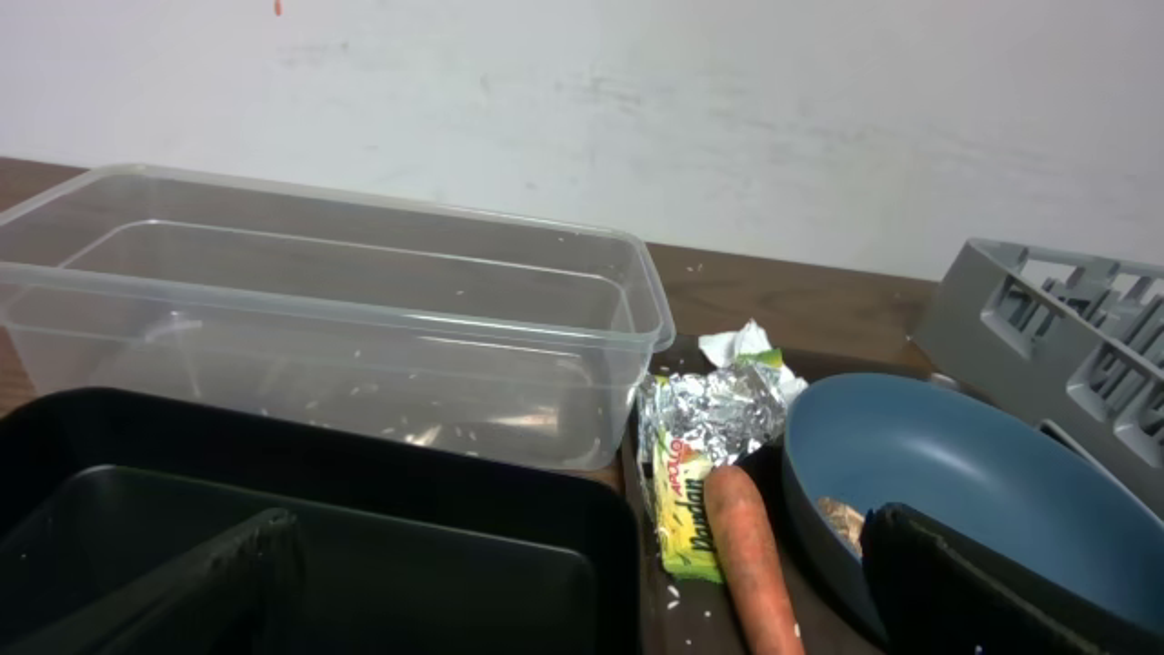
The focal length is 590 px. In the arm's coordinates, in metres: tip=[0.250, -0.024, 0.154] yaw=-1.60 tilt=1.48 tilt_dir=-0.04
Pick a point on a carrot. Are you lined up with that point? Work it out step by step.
Carrot: pixel (737, 517)
Going straight down, the gripper lands: below the picture
Offset right in the picture ≈ 0.104 m
Offset up in the picture ≈ 0.137 m
Picture right, in the arm's axes = (cos(yaw), sin(yaw)) = (cos(-1.60), sin(-1.60)) = (-0.029, -1.000)
Picture up, in the arm's axes = (-sin(yaw), cos(yaw)) = (1.000, -0.029)
Move = offset right × picture right + offset up × picture up = 0.104 × (-0.029, -1.000) + 0.137 × (1.000, -0.029) = (0.134, -0.108) m
New position = tip + move = (0.250, -0.024) + (0.134, -0.108) = (0.384, -0.132) m
Length of the move = √(0.134² + (-0.108)²) = 0.172 m
Lined up (within 0.02 m)? 0.172 ≥ 0.02, so no
